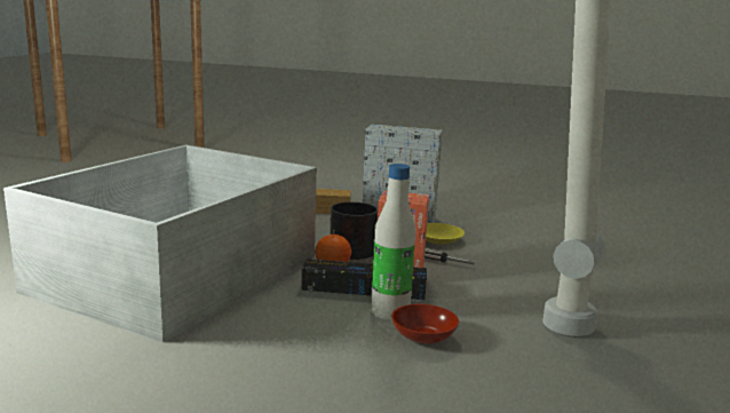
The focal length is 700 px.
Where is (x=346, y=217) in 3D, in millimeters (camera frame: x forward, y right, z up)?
(1264, -34, -21)

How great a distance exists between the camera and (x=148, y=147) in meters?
2.111

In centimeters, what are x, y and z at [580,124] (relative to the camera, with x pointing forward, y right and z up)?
(95.9, 29.4, 11.2)

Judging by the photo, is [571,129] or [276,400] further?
[571,129]

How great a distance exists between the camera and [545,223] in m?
1.550

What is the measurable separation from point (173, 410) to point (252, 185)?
583mm

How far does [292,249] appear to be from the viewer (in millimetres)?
1214

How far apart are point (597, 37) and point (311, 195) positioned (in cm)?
54.8

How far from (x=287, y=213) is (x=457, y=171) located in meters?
0.908

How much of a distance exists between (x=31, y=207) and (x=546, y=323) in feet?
2.551

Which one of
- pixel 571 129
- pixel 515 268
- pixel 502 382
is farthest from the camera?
pixel 515 268

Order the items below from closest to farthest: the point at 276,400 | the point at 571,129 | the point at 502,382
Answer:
the point at 276,400 → the point at 502,382 → the point at 571,129

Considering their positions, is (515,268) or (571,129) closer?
(571,129)

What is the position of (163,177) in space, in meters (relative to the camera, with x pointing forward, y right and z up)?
(1.317, -0.383, 0.054)

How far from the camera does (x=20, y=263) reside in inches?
41.49

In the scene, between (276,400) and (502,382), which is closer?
(276,400)

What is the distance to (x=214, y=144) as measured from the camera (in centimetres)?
218.4

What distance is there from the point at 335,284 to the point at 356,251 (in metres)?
0.160

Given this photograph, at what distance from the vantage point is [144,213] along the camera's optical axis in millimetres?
1289

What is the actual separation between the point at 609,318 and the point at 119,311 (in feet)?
2.420

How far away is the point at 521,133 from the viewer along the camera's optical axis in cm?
261.2

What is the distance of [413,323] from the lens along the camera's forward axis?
102.7 centimetres

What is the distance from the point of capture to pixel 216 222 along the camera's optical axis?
39.78 inches
